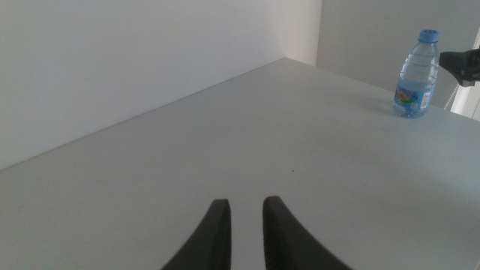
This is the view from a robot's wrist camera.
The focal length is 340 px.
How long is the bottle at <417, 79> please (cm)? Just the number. 16.4
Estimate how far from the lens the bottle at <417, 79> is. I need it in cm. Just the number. 61.8
